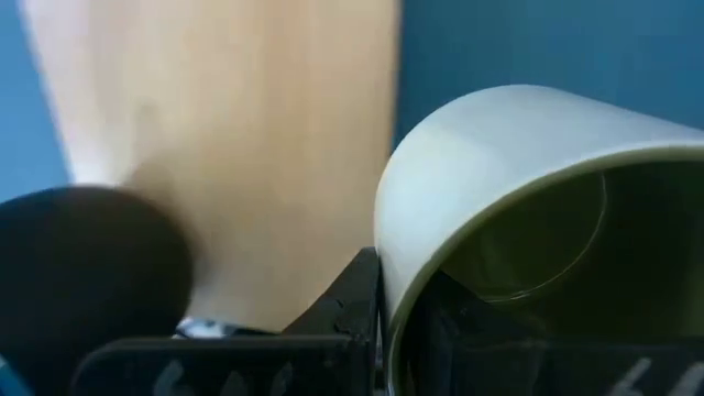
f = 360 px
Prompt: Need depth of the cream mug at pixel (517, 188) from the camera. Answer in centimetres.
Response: Close to 6.2 cm.

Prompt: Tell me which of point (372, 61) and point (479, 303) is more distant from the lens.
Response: Point (372, 61) is the farther one.

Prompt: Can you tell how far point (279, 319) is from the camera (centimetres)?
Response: Looks like 23.5 cm.

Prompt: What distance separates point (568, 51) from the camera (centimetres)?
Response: It's roughly 17.9 cm from the lens.

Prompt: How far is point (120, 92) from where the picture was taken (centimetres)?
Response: Roughly 19.5 cm from the viewpoint.

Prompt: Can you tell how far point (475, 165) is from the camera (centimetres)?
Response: It's roughly 7.7 cm from the lens.

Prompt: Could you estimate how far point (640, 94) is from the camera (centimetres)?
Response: Estimated at 18.0 cm.

